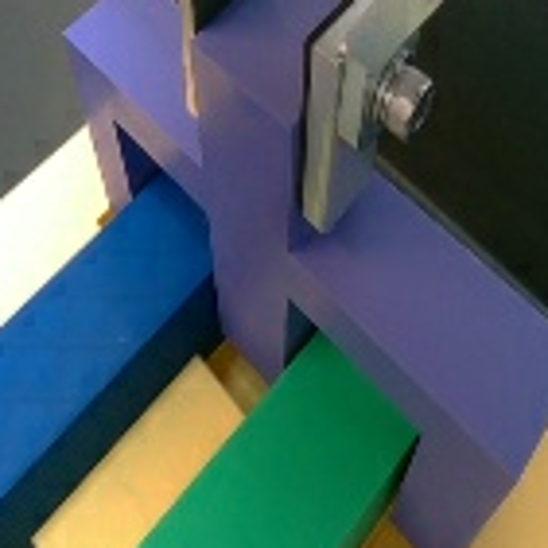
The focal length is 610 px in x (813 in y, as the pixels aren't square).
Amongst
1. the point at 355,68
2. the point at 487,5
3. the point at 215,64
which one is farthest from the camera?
the point at 487,5

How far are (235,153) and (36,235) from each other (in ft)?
0.410

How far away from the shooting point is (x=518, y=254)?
28.2cm

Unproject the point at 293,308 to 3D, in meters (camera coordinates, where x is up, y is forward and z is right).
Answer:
(-0.008, 0.176, 0.005)

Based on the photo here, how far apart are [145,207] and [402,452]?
10.3 centimetres

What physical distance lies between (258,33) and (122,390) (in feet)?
0.320

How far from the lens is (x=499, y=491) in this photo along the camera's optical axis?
0.137m

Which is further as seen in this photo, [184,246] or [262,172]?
[184,246]

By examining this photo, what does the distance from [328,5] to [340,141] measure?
0.028 metres

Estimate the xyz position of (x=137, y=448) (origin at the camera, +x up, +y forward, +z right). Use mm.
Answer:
(-43, 199, -45)

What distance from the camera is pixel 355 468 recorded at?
16.9 cm

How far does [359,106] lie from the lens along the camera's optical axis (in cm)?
11.5

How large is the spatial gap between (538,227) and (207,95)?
18.3cm

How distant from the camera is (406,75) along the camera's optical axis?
0.116 metres

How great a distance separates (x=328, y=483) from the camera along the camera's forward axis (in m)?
0.167

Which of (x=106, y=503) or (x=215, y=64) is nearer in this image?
(x=215, y=64)

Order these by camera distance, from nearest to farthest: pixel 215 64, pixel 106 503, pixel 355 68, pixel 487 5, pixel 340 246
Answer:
pixel 355 68 → pixel 215 64 → pixel 340 246 → pixel 106 503 → pixel 487 5

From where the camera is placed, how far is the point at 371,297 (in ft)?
0.484

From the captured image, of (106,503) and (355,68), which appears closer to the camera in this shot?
(355,68)

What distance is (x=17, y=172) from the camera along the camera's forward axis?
320mm

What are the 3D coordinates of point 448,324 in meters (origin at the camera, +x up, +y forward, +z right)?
(-0.009, 0.144, 0.041)

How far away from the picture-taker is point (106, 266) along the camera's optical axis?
0.198m

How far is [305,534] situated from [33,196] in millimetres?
155
